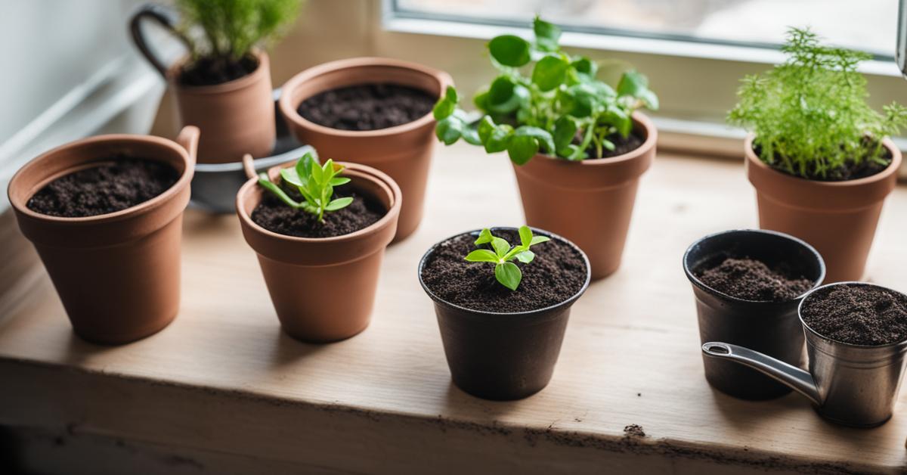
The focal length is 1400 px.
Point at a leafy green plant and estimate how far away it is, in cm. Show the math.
Location: (544, 103)
Edges: (435, 107), (657, 99)
Size in the image = √((657 − 435)² + (107 − 99)²) = 222 px
Physical size ≈ 15.5 cm
Depth = focal length × physical size ÷ size in the image = 1400 × 15.5 ÷ 222 = 97.7 cm
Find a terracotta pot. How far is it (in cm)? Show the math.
Location: (110, 244)
Edges: (103, 135), (119, 343)
Size in the image = √((119 − 103)² + (343 − 135)²) = 209 px
Physical size ≈ 13.7 cm
Depth = focal length × physical size ÷ size in the image = 1400 × 13.7 ÷ 209 = 91.8 cm
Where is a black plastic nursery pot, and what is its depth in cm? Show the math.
Location: (502, 339)
Edges: (445, 352), (565, 324)
Size in the image = √((565 − 445)² + (352 − 324)²) = 123 px
Physical size ≈ 7.7 cm
Depth = focal length × physical size ÷ size in the image = 1400 × 7.7 ÷ 123 = 87.6 cm
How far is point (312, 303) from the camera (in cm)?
92.6
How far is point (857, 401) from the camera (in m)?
0.858
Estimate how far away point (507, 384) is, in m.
0.891
